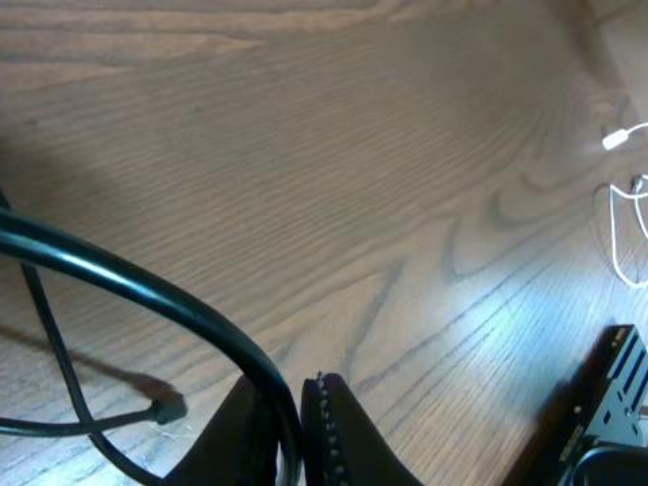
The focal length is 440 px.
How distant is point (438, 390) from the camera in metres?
0.327

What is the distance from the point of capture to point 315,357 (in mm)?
270

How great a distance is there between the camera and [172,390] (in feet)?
0.705

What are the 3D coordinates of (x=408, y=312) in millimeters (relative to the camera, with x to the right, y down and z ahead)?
(61, 51, 326)

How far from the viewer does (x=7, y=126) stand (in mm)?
194

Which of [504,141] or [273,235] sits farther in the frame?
[504,141]

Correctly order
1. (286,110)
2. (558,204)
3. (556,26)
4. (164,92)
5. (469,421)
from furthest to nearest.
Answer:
(556,26) → (558,204) → (469,421) → (286,110) → (164,92)

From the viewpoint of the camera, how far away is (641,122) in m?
0.720

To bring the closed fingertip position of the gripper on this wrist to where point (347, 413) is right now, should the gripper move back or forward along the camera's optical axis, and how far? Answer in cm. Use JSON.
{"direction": "back", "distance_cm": 2.0}

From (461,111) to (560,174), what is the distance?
175 mm

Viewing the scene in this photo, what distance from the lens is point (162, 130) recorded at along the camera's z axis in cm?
24.1

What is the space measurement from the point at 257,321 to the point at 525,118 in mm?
402

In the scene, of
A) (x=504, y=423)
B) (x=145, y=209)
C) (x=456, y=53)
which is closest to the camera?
(x=145, y=209)

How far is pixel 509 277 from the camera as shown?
413mm

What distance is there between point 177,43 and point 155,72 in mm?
26

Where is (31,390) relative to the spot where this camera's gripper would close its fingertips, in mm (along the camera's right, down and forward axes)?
(-119, 30, 85)

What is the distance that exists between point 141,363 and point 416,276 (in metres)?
0.209

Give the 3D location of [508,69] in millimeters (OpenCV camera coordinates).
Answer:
(202, -192, 497)

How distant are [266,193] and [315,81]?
0.102 m

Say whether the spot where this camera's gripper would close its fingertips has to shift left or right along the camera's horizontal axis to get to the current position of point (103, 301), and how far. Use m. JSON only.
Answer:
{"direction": "left", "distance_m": 0.099}

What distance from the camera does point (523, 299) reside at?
0.419 m

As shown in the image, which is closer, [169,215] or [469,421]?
[169,215]

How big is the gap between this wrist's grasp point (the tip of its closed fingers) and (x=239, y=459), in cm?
3.4

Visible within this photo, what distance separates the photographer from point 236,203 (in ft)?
0.850

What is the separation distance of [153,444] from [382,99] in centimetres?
29.4

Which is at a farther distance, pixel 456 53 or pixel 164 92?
pixel 456 53

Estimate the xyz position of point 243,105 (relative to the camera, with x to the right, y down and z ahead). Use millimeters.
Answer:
(-52, -87, 276)
